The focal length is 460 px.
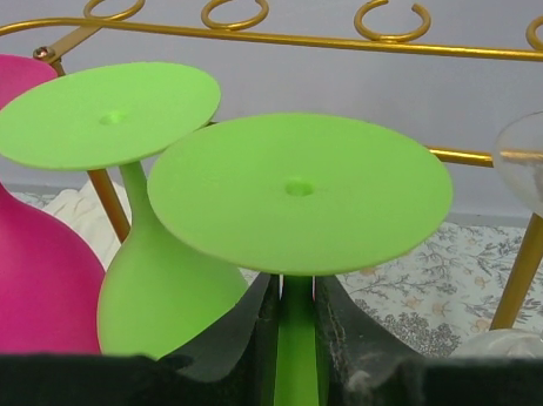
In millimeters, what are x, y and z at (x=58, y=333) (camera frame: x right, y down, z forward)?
(-101, 62, 222)

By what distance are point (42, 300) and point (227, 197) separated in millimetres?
149

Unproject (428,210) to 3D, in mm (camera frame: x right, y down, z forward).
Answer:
(36, 2, 104)

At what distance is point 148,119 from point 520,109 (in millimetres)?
512

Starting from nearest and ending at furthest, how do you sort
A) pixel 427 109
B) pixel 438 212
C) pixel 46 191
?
pixel 438 212 < pixel 427 109 < pixel 46 191

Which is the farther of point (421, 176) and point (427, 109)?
point (427, 109)

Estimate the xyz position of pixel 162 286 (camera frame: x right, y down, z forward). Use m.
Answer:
(-0.044, 0.034, 0.189)

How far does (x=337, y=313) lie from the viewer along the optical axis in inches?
3.96

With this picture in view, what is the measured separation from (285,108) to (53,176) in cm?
39.7

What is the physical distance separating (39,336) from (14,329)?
0.011 m

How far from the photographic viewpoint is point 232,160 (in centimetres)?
12.4

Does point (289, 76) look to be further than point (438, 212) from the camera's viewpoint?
Yes

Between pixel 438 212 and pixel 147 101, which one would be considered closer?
pixel 438 212

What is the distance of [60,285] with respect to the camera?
221mm

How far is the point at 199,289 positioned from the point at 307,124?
0.301ft

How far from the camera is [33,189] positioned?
0.742 m

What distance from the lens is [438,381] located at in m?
0.032

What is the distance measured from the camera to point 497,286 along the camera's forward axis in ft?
1.667

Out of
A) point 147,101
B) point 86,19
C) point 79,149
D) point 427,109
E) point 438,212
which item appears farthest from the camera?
point 427,109

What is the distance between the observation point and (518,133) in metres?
0.125

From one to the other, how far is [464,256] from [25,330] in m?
0.485

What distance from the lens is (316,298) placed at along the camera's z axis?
12.2 centimetres

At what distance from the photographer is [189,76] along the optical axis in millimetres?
175
